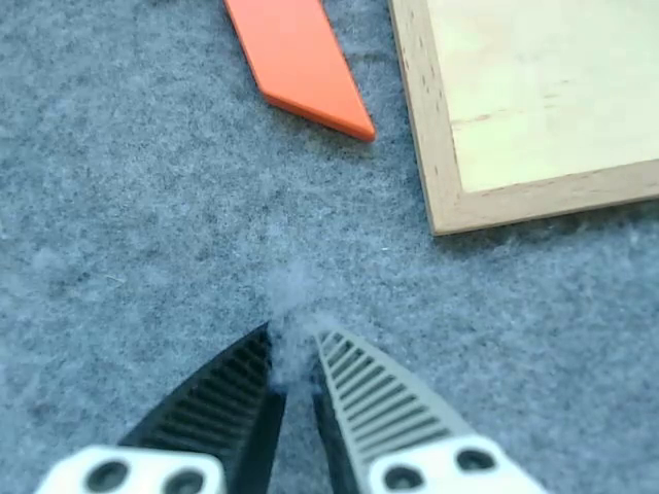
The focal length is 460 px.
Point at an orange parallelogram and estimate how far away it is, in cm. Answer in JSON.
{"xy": [301, 71], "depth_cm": 12.7}
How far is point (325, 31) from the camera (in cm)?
12.8
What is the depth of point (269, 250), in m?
0.135
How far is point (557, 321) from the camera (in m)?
0.123
